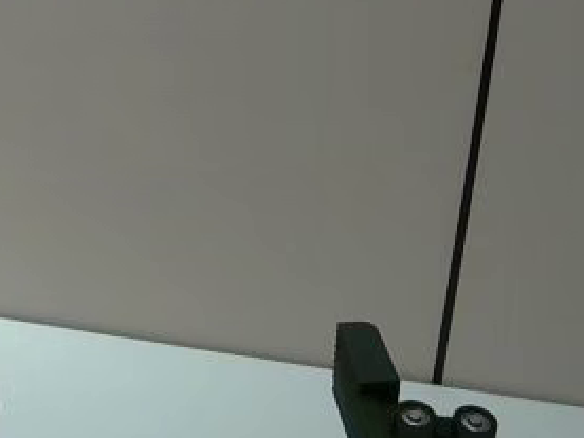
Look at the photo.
Please tell me the depth of the point at (288,89) as seen from the camera. Answer in mm. No need to be exact. Answer: 375 mm
Please tell me the depth of the point at (5,123) as seen from the camera. Answer in mm. No need to be exact. Answer: 398 mm
Please tell me the depth of the point at (254,233) as seen from the camera. Answer in mm. No need to be exact. Answer: 411 mm
Please tell me the depth of the point at (417,168) as seen from the camera. Answer in mm. No need to be exact. Answer: 386 mm
Please tell me the depth of the point at (542,136) as seen from the camera. Answer in mm. No need to be exact. Answer: 373 mm
